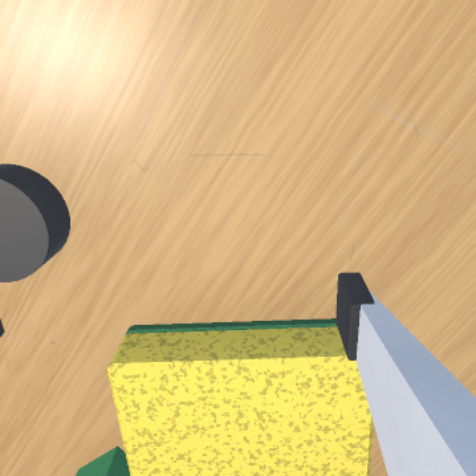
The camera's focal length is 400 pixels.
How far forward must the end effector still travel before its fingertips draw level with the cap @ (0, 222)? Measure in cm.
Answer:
3.7 cm.
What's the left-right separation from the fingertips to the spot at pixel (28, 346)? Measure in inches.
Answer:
Left by 3.3 in.
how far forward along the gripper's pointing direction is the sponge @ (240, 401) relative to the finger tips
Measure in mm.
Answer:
22 mm.
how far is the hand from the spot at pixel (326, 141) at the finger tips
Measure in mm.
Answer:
89 mm.
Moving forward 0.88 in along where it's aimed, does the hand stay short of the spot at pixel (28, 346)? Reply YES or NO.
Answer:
YES.
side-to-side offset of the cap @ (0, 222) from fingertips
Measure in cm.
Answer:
Left by 7.0 cm.
